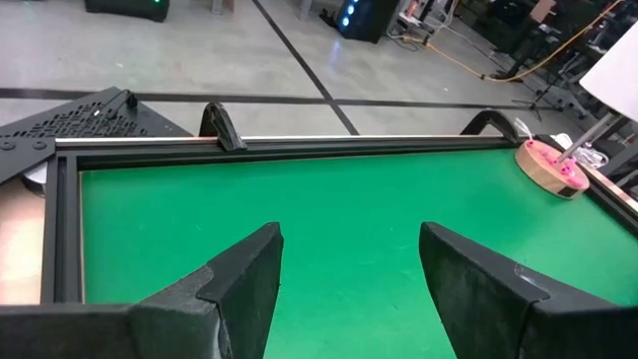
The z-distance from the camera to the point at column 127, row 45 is 1.119 meters.
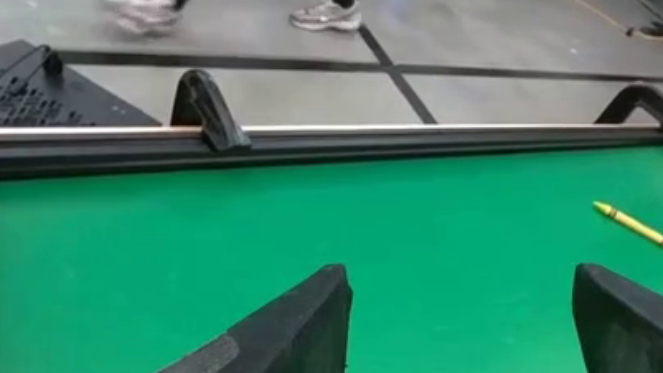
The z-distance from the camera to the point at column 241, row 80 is 1.164 meters.
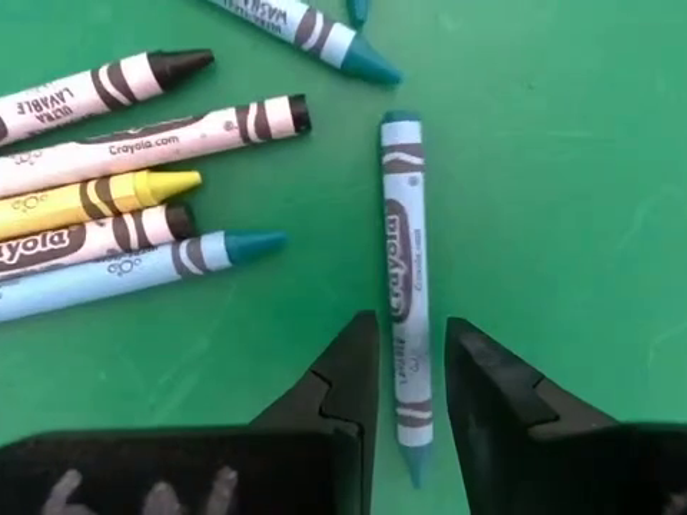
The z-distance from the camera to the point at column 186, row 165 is 0.107 meters.
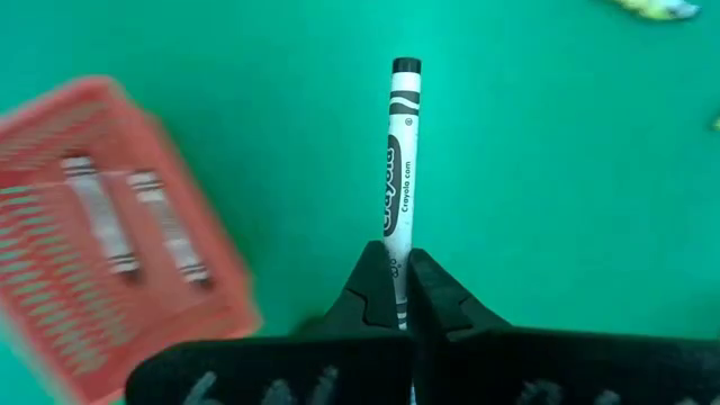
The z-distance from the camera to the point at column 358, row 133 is 0.238 meters.
